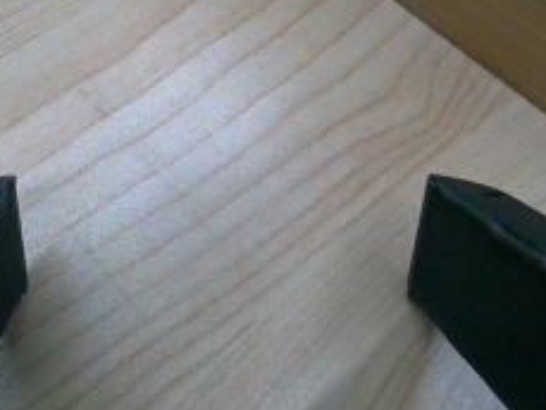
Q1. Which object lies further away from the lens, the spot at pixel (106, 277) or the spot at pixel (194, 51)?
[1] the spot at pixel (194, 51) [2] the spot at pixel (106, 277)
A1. [1]

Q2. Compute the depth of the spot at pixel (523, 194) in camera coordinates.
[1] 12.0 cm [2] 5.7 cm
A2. [1]

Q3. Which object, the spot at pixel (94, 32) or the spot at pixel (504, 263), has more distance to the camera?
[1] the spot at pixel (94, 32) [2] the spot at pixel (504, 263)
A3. [1]

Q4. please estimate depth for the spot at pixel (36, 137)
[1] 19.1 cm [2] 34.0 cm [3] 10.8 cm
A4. [3]

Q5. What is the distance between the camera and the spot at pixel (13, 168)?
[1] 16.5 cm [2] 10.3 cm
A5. [2]

